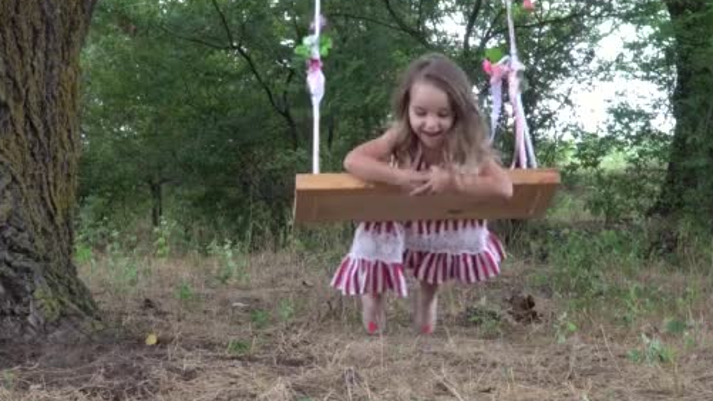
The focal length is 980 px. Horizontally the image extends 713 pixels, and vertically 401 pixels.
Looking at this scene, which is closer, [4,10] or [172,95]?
[4,10]

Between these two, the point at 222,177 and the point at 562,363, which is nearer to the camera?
the point at 562,363

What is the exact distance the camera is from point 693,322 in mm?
4094

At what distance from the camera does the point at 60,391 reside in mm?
2849

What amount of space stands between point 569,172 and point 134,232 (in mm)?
5125

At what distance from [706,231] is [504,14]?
226cm

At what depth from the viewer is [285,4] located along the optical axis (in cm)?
929

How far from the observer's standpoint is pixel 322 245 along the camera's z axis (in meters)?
7.75

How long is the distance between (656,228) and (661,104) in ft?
3.08

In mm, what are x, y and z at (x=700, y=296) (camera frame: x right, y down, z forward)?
(1863, 520, 5310)

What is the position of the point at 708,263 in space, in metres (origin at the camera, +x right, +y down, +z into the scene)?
(2.39, 0.43, 6.68)

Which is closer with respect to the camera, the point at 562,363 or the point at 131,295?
the point at 562,363

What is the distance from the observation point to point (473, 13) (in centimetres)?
770

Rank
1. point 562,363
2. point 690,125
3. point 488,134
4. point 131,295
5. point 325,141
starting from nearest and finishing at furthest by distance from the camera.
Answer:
point 562,363 → point 488,134 → point 131,295 → point 690,125 → point 325,141

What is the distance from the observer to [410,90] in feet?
12.7

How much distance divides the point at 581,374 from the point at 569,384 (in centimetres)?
22

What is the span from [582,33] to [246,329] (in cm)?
457

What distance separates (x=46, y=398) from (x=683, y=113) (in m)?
5.59

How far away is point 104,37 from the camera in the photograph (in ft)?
34.9

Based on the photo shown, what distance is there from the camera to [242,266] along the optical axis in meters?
6.56

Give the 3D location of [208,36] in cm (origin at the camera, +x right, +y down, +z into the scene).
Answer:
(-149, -165, 992)

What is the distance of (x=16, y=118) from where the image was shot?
11.3 feet

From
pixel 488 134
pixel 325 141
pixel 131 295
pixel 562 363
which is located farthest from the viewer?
pixel 325 141
